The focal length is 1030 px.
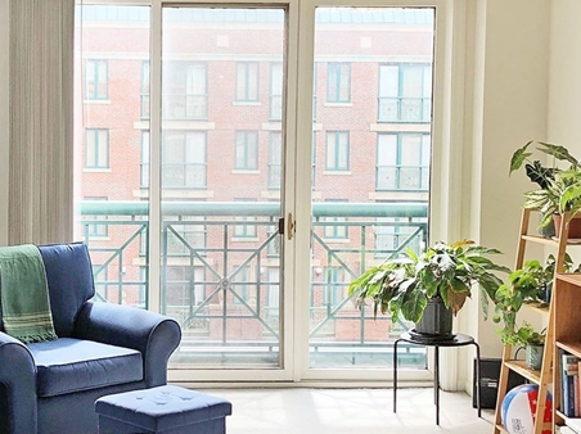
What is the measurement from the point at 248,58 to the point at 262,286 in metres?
1.32

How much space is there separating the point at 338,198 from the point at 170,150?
1.00 meters

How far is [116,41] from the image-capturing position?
580 centimetres

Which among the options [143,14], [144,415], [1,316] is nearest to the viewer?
[144,415]

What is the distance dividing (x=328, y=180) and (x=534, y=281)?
1.54 meters

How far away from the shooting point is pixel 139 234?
19.3 feet

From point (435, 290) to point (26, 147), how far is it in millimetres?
2344

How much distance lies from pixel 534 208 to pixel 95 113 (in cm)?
252

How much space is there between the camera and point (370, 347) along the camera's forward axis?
612cm

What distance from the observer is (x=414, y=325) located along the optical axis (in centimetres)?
538

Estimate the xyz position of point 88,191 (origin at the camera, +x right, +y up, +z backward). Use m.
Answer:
(-1.15, 0.14, -5.83)

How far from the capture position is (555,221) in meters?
4.80

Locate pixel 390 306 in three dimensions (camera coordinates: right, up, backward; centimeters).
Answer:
(50, -45, -520)

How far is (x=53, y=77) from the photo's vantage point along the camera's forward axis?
5630mm

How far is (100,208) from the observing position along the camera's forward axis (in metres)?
5.84

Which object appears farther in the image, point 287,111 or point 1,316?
point 287,111

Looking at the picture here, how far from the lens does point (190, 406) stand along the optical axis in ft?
12.8

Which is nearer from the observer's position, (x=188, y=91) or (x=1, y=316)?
(x=1, y=316)

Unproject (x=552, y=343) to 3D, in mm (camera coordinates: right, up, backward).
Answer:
(1119, -544, -4477)

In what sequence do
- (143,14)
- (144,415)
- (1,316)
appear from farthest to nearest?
(143,14) → (1,316) → (144,415)

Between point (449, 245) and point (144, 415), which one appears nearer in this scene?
point (144, 415)

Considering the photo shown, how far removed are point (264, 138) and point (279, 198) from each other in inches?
14.1

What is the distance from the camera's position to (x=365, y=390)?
5.98 meters
